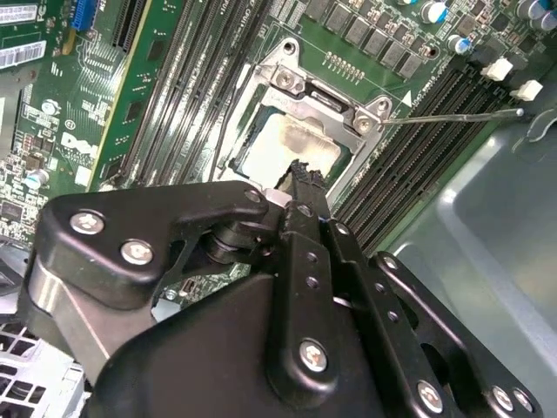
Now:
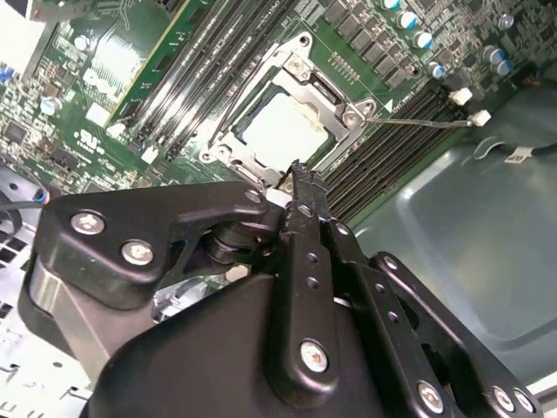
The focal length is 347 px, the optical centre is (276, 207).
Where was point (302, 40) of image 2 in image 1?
[287, 47]
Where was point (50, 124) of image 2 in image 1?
[43, 197]
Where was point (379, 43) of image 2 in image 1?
[380, 28]
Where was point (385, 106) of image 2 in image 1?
[403, 101]
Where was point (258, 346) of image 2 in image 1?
on the gripper
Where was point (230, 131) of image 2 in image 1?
[227, 166]
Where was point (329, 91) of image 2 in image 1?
[331, 98]
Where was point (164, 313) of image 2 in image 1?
hidden
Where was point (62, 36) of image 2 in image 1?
[28, 104]
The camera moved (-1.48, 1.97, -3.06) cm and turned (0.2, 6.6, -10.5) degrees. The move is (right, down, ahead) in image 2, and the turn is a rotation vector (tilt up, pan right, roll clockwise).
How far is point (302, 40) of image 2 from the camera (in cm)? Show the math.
Match in image 1: (287, 47)
Lens distortion: small
With the camera's turn undone = (287, 47) rotated by (-0.2, -6.6, 10.5) degrees = (276, 50)
Disparity in x = 276 - 302 = -26 px
Pixels from centre = 276 - 276 = 0 px
Depth = (focal length * move right - pixels from centre * move ahead) / disparity = (347 * (-1.48) - 0 * (-3.06)) / (-26) = (-513.56 - 0) / (-26) = -513.56 / (-26) = 19.8 cm
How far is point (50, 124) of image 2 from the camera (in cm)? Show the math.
Match in image 1: (43, 197)
Lens distortion: small
With the camera's turn undone = (43, 197) rotated by (-0.2, -6.6, 10.5) degrees = (-13, 147)
Disparity in x = -13 - 50 = -63 px
Pixels from centre = -13 - 276 = -289 px
Depth = (focal length * move right - pixels from centre * move ahead) / disparity = (347 * (-1.48) - (-289) * (-3.06)) / (-63) = (-513.56 - 884.34) / (-63) = -1397.9 / (-63) = 22.2 cm
